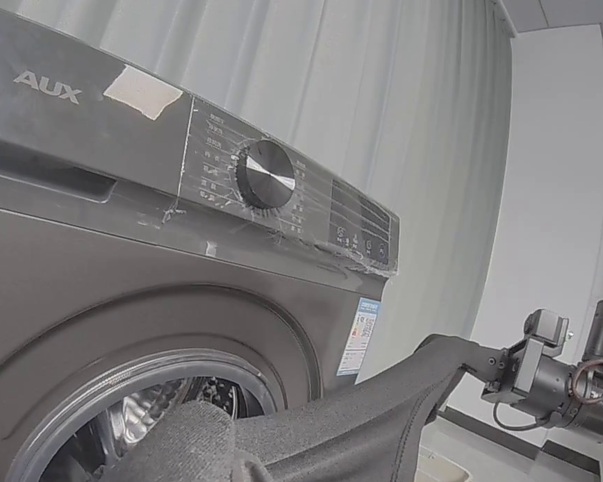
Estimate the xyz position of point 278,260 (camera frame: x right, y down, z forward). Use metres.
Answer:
(-0.022, 0.019, 0.352)

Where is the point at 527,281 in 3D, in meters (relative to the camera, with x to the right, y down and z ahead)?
(1.509, 0.245, 2.273)

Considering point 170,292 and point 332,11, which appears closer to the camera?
point 170,292

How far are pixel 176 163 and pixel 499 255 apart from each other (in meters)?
2.623

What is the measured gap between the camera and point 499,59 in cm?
238.5

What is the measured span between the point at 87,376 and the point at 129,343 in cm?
4.3

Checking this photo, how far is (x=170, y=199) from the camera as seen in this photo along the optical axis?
0.250m

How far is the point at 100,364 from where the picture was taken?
0.784 feet

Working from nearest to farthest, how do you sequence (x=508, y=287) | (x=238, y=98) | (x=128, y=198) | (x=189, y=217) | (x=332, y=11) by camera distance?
(x=128, y=198) < (x=189, y=217) < (x=238, y=98) < (x=332, y=11) < (x=508, y=287)

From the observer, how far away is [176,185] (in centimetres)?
24.9

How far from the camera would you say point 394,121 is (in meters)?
1.400

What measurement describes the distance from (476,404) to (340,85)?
2238 millimetres

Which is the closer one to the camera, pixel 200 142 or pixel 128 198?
pixel 128 198

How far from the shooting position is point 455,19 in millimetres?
1819

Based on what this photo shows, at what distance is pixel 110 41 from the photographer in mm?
674

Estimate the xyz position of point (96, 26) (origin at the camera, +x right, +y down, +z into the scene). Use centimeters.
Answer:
(-41.4, -47.8, 62.9)

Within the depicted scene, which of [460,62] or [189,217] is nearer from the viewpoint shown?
[189,217]

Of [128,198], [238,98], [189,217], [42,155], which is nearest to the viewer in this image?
[42,155]

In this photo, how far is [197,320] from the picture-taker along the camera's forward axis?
0.304m

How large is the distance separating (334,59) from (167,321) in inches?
43.39

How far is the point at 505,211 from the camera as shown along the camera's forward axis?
245.5 cm

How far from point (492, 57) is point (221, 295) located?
2.723 metres

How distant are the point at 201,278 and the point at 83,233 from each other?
0.348ft
